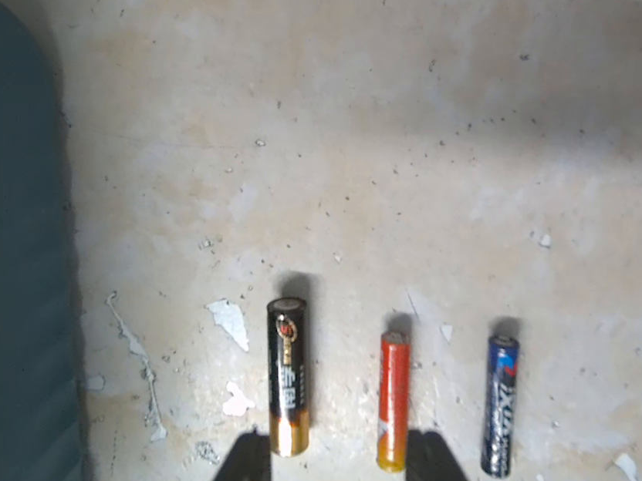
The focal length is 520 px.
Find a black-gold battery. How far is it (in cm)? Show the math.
Location: (289, 388)
Opposite edges: (286, 297), (289, 456)
Apparent size = sqrt((289 - 286)^2 + (456 - 297)^2) = 159 px
Physical size: about 5.1 cm
Distance from the camera = focal length * physical size / apparent size = 520 * 5.1 / 159 = 16.7 cm
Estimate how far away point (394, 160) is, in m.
0.175
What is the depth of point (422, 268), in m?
0.177
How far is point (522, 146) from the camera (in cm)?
16.8
